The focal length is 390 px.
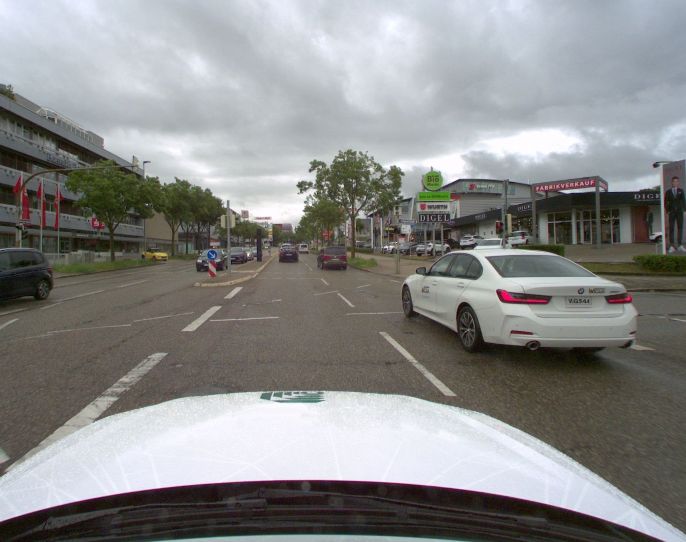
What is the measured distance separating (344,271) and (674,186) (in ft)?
58.2

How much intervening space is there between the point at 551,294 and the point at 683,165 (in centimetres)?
2368

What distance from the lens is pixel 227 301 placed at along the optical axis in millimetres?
10546

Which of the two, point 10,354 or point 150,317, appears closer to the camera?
point 10,354

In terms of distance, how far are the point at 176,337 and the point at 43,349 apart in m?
1.93

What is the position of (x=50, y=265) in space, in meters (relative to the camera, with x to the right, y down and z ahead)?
(-9.62, -0.15, 11.47)

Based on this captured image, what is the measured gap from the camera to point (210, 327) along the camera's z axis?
713cm

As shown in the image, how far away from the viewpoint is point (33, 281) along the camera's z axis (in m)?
10.4

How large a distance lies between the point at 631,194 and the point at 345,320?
37.7 m

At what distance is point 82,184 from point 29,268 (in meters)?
22.4

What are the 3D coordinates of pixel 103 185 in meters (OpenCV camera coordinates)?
(-19.11, -6.65, 27.99)

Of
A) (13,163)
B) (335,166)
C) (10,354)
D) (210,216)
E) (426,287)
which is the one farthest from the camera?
(210,216)

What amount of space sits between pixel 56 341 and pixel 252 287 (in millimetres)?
8800

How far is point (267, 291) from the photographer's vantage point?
12949mm

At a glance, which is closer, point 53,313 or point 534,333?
point 534,333

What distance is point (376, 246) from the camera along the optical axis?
58493 millimetres

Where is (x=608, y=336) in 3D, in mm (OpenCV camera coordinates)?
(2733, 661, 4632)

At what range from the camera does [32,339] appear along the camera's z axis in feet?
19.5

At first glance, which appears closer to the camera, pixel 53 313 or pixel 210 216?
pixel 53 313

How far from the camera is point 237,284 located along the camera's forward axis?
15.2 metres

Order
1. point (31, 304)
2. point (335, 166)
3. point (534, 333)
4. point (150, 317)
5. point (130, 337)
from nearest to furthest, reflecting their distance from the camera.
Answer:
point (534, 333) → point (130, 337) → point (150, 317) → point (31, 304) → point (335, 166)

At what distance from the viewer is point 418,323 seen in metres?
7.91

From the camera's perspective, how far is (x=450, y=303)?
6.38 meters
